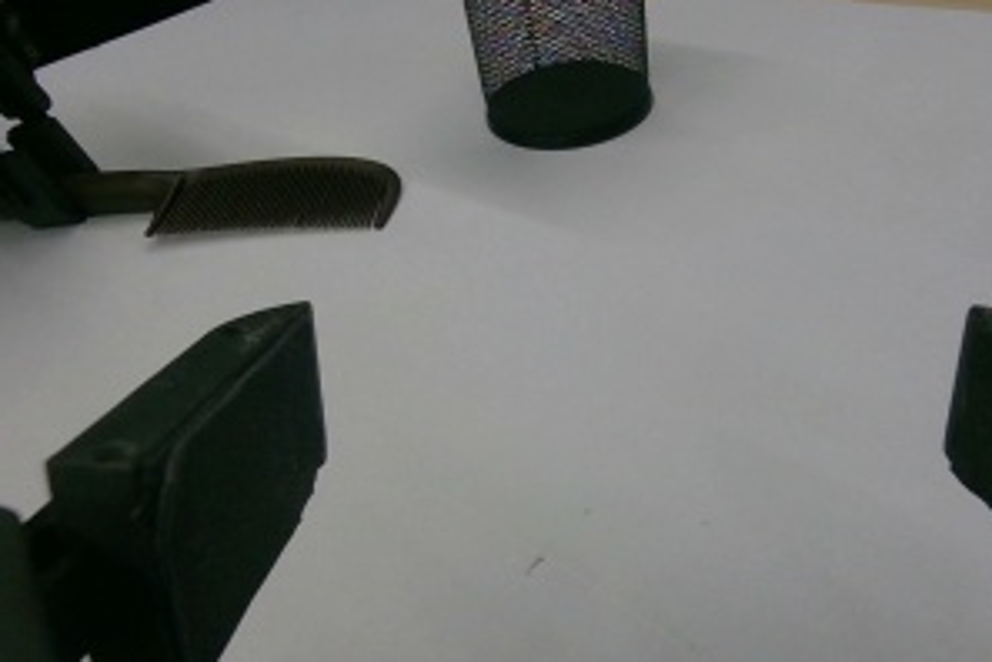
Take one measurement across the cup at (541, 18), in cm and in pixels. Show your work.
Real span ≈ 7.5 cm
Edges: (469, 21), (642, 15)
Apparent span = sqrt((642 - 469)^2 + (21 - 15)^2) = 173 px
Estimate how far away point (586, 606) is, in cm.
17.0
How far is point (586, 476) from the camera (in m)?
0.20
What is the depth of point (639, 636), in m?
0.16
